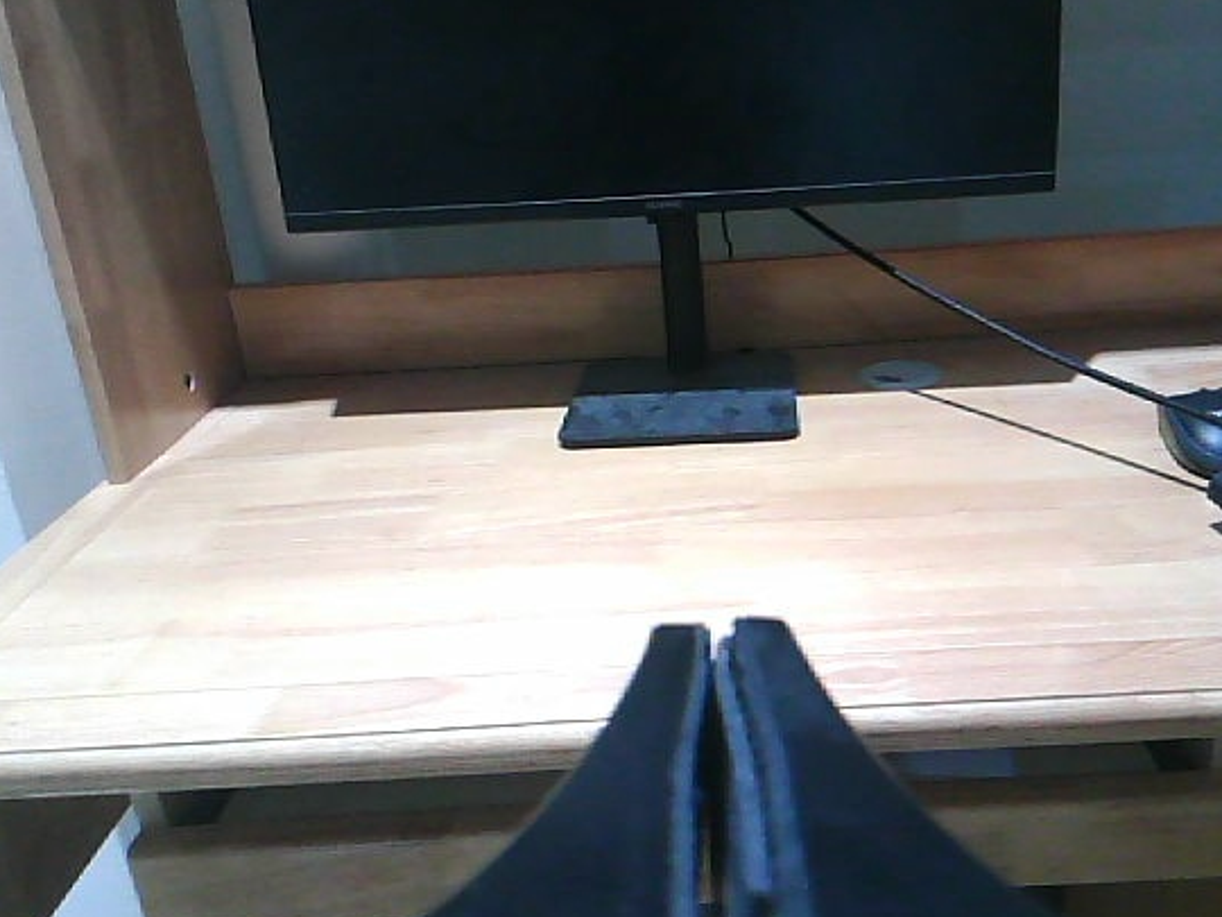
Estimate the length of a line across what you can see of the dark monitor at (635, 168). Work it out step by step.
Actual size ≈ 53.6 cm
Opposite edges: (279, 168), (1053, 168)
Apparent size = 1053 − 279 = 774 px
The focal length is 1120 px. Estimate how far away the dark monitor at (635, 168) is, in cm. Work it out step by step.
Distance from the camera = focal length × actual size ÷ apparent size = 1120 × 53.6 ÷ 774 = 77.6 cm
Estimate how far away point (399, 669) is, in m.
0.555
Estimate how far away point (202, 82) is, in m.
0.929
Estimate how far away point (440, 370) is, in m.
0.986
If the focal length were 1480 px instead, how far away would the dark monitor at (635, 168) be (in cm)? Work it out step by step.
Distance from the camera = focal length × actual size ÷ apparent size = 1480 × 53.6 ÷ 774 = 102.5 cm
